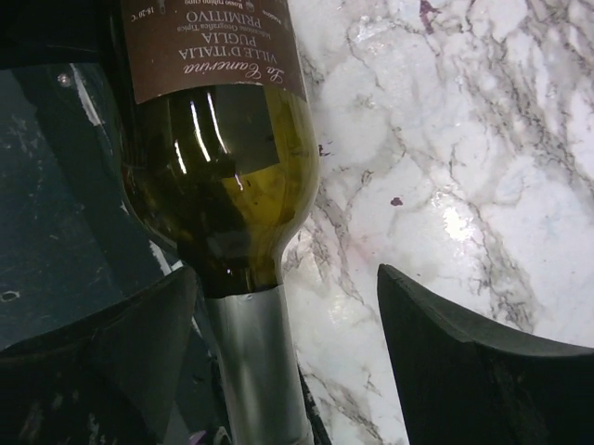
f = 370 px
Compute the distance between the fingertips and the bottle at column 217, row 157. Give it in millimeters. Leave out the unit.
60
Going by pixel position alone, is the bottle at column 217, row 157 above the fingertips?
yes
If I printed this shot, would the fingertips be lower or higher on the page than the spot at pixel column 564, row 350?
higher
